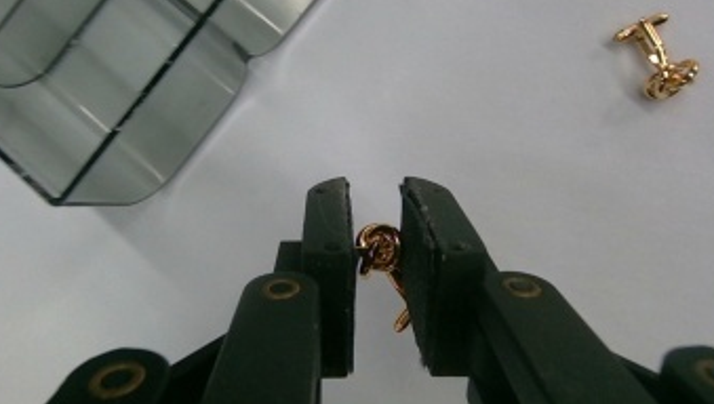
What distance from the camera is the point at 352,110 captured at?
15.1cm

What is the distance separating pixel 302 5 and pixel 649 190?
0.411 feet

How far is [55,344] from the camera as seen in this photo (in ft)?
0.511

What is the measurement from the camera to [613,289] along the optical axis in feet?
0.468

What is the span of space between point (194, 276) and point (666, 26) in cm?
17.1

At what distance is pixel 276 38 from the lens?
151 mm

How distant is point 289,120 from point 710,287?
0.141 metres

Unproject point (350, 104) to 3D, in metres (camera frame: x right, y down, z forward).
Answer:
(-0.002, -0.032, 0.151)

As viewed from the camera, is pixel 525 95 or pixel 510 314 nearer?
pixel 510 314

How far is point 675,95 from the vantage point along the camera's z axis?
0.469ft

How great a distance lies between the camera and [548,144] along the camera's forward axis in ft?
0.478

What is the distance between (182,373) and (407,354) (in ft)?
0.322

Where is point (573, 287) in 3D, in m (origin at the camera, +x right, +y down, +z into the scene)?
(0.068, 0.027, 0.144)

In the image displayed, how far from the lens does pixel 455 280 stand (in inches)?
2.90

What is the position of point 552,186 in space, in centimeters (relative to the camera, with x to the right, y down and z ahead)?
(6.2, -0.5, 14.5)

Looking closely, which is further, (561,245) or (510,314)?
(561,245)

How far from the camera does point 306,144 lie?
0.497ft

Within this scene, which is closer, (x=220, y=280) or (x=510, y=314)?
(x=510, y=314)

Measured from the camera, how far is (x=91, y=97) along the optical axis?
0.155 meters

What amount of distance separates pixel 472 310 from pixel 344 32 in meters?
0.109

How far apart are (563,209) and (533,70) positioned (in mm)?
45
